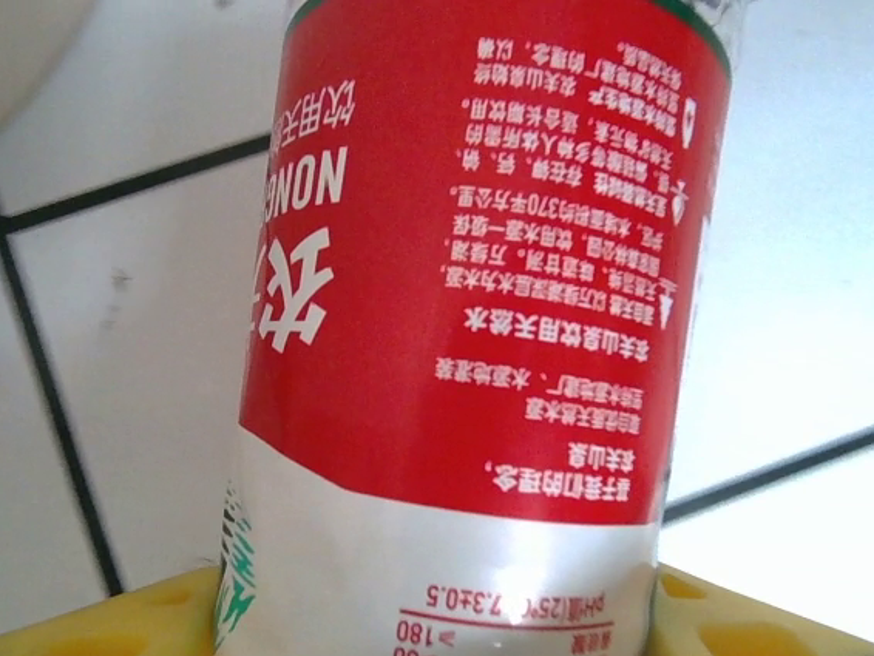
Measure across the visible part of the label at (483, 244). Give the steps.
Real size ~ 4.8 cm
Endpoints: (265, 214), (693, 274)
Apparent size = sqrt((693 - 265)**2 + (274 - 214)**2) = 432 px
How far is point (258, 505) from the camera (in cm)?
6.4
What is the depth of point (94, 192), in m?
0.123
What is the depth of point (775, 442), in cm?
12.7
